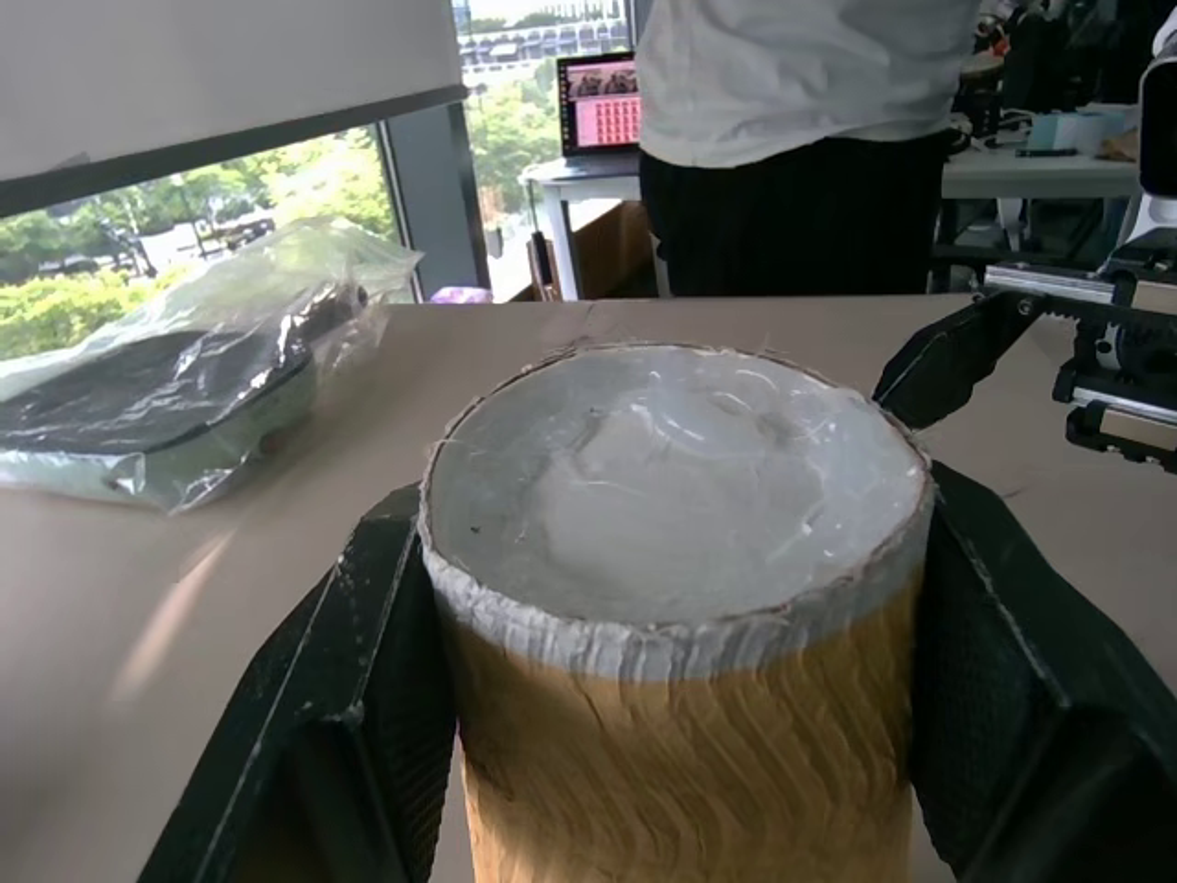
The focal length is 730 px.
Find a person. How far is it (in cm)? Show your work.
Position in the image: (808, 111)
Endpoints: (640, 149), (948, 149)
Span in the image = 948 - 640 = 308 px
True span ≈ 33.5 cm
Distance from the camera = focal length × true span / span in the image = 730 × 33.5 / 308 = 79.4 cm
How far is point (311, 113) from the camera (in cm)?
97.3
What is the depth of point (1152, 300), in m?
0.18
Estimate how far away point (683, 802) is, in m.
0.07
